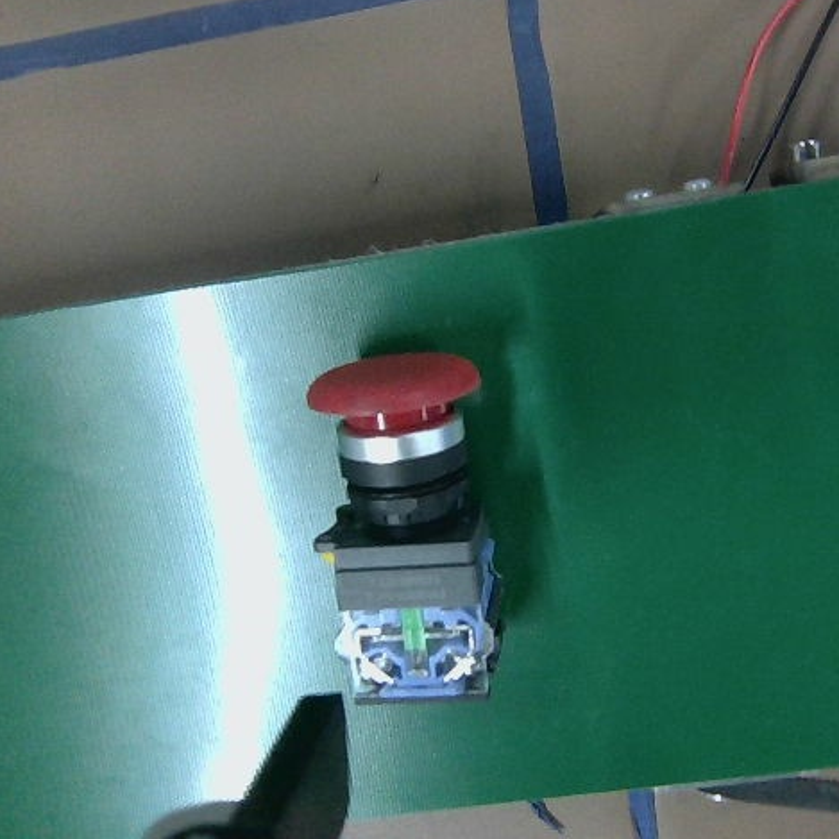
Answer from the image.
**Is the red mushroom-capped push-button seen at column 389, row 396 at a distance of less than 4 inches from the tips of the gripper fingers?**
Yes.

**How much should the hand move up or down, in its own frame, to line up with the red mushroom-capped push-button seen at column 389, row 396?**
Up: 2.3 inches.

